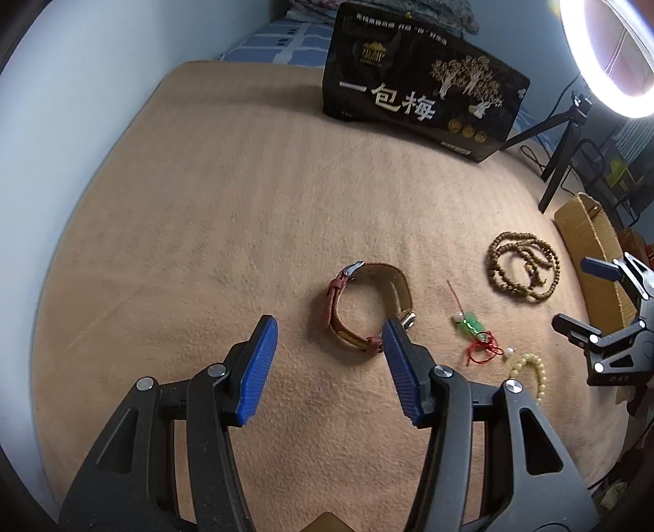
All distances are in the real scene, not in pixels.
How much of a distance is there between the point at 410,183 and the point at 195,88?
1.049ft

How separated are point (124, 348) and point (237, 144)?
0.21 meters

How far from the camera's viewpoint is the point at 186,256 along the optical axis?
0.531ft

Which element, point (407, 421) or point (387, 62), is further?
point (387, 62)

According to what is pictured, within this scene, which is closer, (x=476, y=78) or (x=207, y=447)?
(x=207, y=447)

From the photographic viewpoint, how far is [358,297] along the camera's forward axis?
0.17 m

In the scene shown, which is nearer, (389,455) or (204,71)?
(389,455)

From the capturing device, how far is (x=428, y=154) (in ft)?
0.87

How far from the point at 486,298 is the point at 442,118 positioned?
0.674ft

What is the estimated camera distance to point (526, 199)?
27.9 centimetres

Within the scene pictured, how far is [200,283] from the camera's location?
155 mm

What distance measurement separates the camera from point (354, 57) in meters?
0.20

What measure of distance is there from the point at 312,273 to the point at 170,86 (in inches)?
14.02

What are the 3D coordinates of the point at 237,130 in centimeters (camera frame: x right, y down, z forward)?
(-9.6, -13.5, 23.0)

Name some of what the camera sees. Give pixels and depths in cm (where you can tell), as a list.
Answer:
- round white ring lamp [613,57]
- tan fleece blanket [245,205]: 19.0 cm

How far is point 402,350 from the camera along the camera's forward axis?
88 mm

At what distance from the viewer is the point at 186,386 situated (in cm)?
6.8

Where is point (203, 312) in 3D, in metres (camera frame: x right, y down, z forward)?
(-0.081, 0.035, 0.148)
